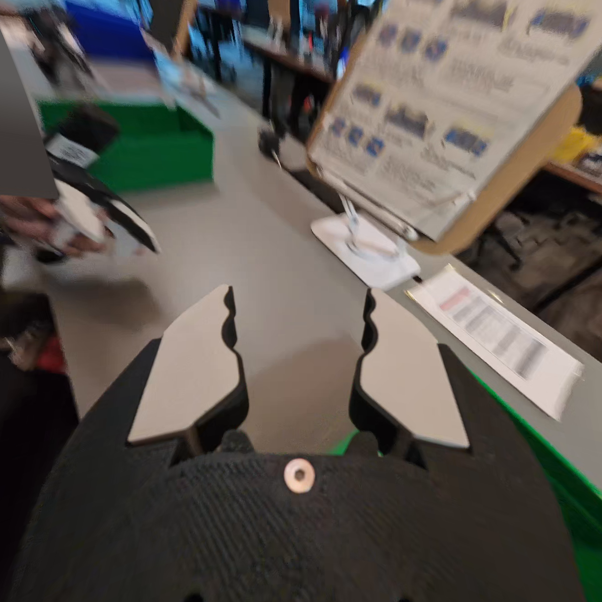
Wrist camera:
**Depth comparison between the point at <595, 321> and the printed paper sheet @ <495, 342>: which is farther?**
The point at <595, 321>.

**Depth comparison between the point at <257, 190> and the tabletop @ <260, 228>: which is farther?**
The point at <257, 190>.

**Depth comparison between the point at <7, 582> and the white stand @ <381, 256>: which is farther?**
The white stand @ <381, 256>.

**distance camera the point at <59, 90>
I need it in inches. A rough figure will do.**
32 in.

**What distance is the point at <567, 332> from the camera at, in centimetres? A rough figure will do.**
162 cm.

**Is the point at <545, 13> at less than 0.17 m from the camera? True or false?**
False.

